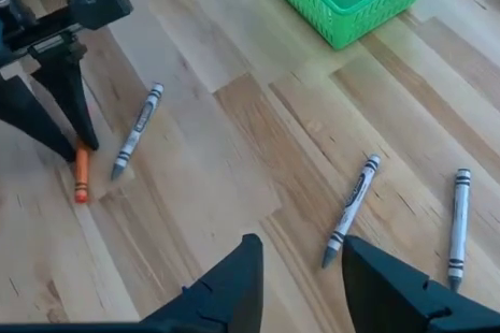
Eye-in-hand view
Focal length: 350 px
1. Which is the farther of the orange crayon at pixel 82,150 and the green bin at pixel 343,17 from the gripper's fingertips?
orange crayon
2. For the green bin at pixel 343,17 to reach the location of the grey crayon at pixel 355,201, what distances along the camera's left/right, up/down and forward/back are needed? Answer in mm. Use signs: + is left and down and forward.
(-8, 134, 0)
